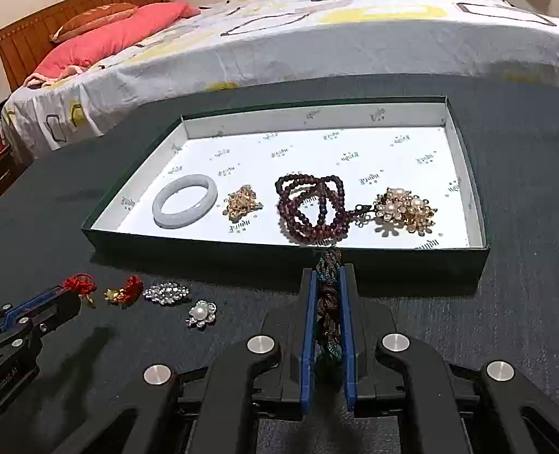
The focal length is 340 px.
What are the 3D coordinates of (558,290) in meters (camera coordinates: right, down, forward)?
(0.176, 0.047, 0.159)

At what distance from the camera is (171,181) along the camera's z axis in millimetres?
361

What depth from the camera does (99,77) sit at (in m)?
0.779

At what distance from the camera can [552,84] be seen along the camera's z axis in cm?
39.7

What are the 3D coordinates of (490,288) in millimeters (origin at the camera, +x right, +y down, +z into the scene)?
(131, 42, 181)

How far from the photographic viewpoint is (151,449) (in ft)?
0.165

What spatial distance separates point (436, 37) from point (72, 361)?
641mm

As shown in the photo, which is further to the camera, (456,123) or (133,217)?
(133,217)

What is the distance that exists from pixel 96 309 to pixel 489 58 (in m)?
0.636

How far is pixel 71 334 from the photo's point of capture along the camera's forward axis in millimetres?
235

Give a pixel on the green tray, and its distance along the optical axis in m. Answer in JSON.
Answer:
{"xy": [280, 255], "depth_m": 0.210}

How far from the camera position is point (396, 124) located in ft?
1.093

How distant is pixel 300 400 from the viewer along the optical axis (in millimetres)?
66

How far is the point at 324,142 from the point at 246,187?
10.5cm

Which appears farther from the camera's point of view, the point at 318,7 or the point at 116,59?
the point at 116,59

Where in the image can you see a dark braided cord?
[328,312]

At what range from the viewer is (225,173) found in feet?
1.131

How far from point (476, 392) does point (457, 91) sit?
46.6 centimetres
